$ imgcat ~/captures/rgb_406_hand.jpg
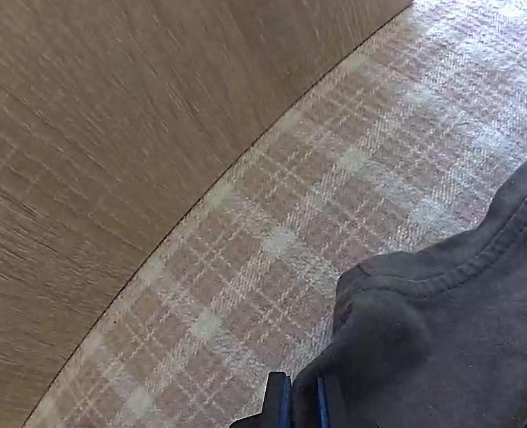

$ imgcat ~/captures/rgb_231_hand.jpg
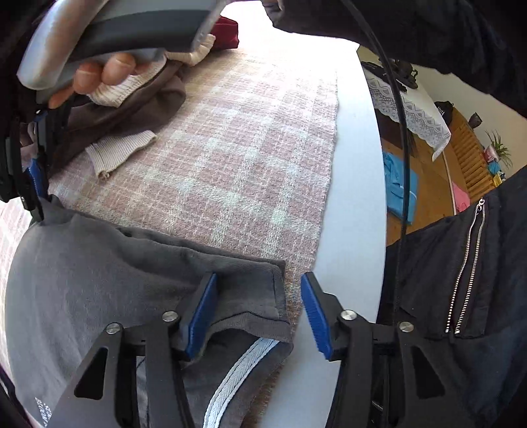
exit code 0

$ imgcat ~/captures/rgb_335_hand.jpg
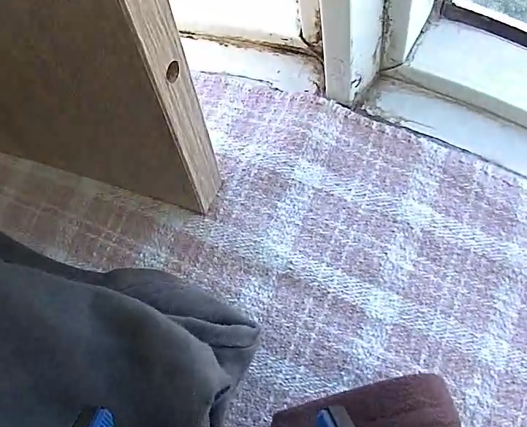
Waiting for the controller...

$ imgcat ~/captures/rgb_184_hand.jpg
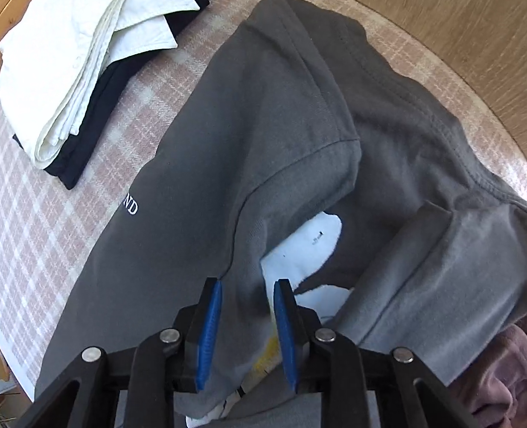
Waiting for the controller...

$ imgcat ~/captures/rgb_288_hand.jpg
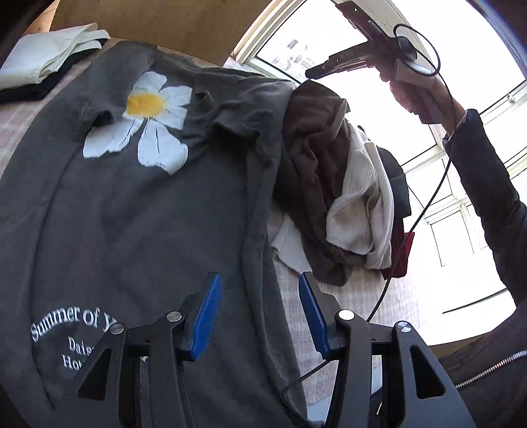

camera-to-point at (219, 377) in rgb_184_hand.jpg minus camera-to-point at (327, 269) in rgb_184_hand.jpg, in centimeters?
-2.3 cm.
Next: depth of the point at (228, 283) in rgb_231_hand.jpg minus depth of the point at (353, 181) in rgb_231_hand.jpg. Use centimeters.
-5.1 cm.
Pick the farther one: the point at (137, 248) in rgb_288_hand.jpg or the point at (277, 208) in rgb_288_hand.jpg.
The point at (277, 208) in rgb_288_hand.jpg.
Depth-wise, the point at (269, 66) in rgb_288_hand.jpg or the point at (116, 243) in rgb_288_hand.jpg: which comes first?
The point at (116, 243) in rgb_288_hand.jpg.
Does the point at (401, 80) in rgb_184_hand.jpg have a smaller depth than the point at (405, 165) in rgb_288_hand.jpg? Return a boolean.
True
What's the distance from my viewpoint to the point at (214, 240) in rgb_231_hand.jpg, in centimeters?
13.9 cm.
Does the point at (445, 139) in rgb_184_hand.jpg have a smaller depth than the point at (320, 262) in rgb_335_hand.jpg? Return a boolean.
True
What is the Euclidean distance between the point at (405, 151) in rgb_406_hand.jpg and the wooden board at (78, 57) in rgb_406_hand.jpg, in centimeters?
11.3 cm.
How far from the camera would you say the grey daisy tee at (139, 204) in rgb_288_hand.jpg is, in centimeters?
15.6 cm.
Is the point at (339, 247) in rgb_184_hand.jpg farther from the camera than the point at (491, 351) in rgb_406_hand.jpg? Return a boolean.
True
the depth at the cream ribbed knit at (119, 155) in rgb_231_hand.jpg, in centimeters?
15.2 cm.
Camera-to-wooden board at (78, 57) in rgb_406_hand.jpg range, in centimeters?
10.5 cm.
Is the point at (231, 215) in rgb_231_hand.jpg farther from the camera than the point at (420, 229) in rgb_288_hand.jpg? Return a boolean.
False
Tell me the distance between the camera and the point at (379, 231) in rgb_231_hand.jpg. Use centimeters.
15.5 cm.
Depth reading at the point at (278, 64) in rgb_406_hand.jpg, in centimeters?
16.1 cm.
